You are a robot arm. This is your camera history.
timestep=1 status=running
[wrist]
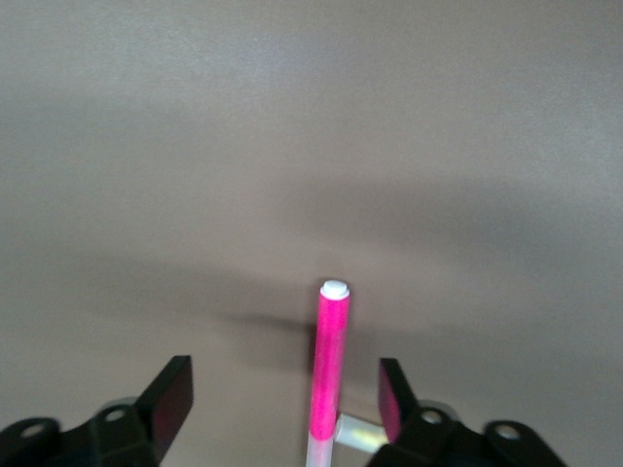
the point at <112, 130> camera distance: 190 millimetres
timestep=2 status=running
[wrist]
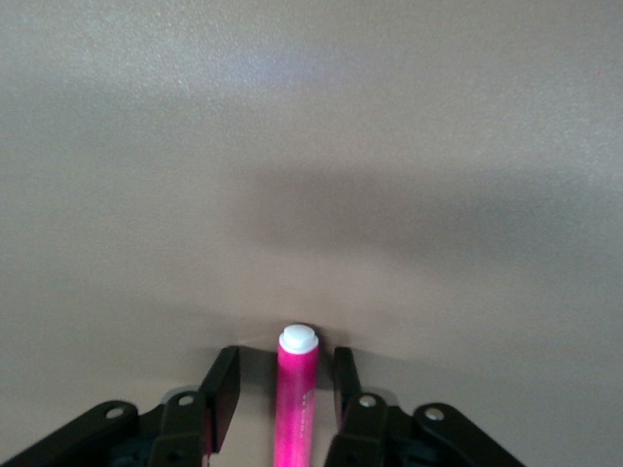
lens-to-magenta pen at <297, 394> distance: 141 millimetres
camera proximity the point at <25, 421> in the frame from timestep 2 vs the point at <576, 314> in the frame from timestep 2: the point at <576, 314> in the frame from timestep 2
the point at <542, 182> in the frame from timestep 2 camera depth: 130 millimetres
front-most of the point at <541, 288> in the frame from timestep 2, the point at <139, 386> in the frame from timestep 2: the point at <541, 288> in the frame from timestep 2
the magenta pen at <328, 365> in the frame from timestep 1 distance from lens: 206 millimetres
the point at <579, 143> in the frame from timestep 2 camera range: 126 millimetres
